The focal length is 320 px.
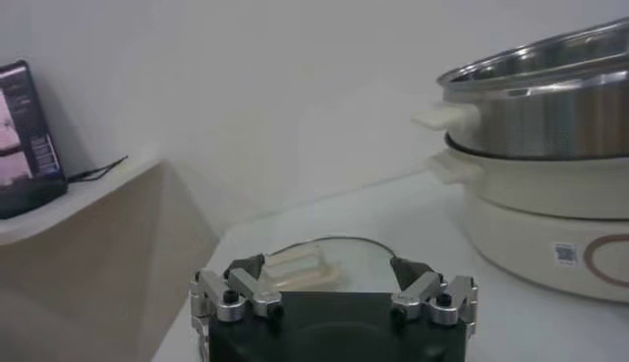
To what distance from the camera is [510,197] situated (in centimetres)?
30.3

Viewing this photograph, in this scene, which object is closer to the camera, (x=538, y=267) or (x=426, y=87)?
(x=538, y=267)

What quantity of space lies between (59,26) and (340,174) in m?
0.64

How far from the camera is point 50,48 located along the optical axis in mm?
651

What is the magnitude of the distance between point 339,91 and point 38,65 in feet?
2.05

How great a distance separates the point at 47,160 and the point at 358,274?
2.181ft

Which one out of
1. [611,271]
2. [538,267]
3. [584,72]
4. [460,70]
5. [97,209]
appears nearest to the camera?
[584,72]

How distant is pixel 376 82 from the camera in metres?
0.65

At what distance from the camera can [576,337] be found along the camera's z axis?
0.892ft

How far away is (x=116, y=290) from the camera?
81.6 centimetres

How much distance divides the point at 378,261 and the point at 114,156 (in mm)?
622

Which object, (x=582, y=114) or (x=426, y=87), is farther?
(x=426, y=87)

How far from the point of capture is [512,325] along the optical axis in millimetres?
300

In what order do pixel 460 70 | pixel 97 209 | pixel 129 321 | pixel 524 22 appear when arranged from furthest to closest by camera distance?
1. pixel 129 321
2. pixel 97 209
3. pixel 524 22
4. pixel 460 70

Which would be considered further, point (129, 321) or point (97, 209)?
point (129, 321)

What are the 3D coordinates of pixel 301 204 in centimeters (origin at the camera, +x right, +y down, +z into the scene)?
(-3.4, 4.9, 73.0)

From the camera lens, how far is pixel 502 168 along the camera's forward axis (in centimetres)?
29.2

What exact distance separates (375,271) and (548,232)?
0.21 meters

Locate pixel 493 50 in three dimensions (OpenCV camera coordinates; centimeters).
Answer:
(34.6, -25.6, 62.4)

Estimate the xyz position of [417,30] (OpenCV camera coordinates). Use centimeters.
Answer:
(19.3, -29.1, 61.6)

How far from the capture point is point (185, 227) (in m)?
0.76

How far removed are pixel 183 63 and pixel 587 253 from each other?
69.5 centimetres

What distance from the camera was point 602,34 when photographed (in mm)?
396
